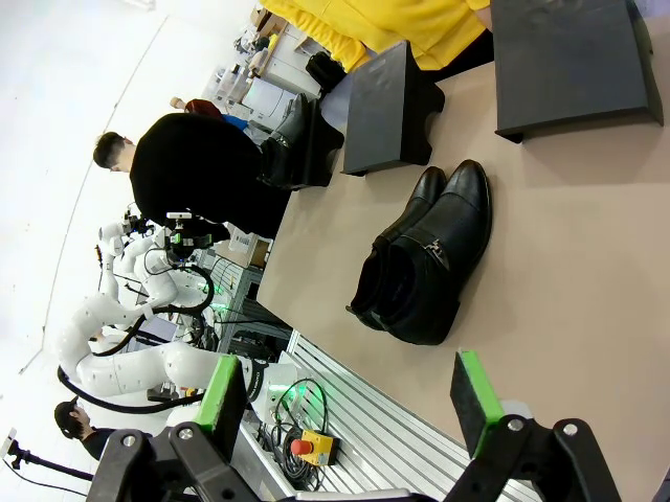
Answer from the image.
From this vantage point, how far off is the spot at pixel (12,206)? Answer: 3.43 m
From this vantage point, how far off is the spot at pixel (444,486)? Answer: 0.54 m
From this vantage point, how far off is the spot at pixel (73,17)? Answer: 3.13 m
From this vantage point, how far off is the spot at pixel (240,275)? Answer: 2.13 m
From this vantage point, how far off is the spot at pixel (572,203)? Answer: 0.38 m
From this vantage point, how far off is the spot at pixel (622,80)? Answer: 0.27 m
Is the spot at pixel (102,77) out past 2 m from the camera? True or false? Answer: true
